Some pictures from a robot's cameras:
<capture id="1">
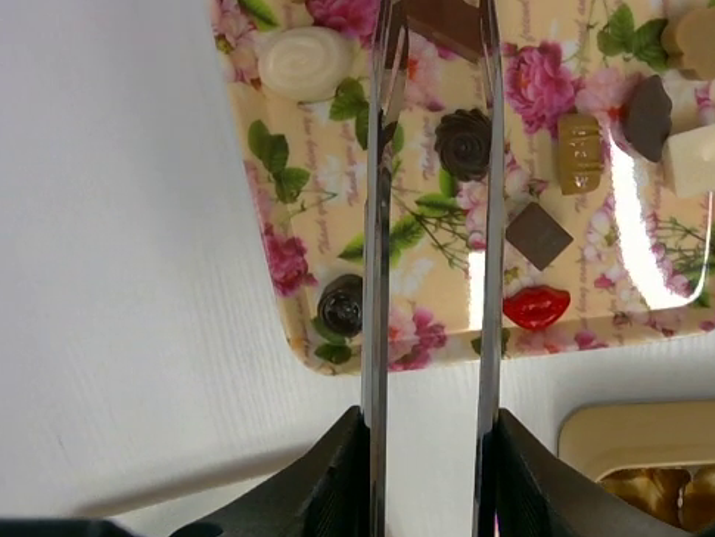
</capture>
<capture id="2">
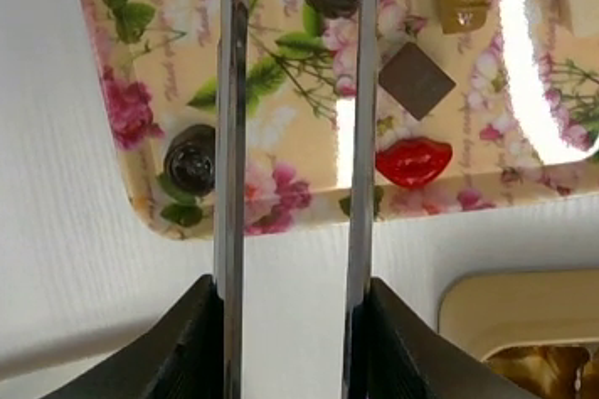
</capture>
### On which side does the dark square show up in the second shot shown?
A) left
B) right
B) right

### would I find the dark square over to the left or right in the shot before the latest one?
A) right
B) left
A) right

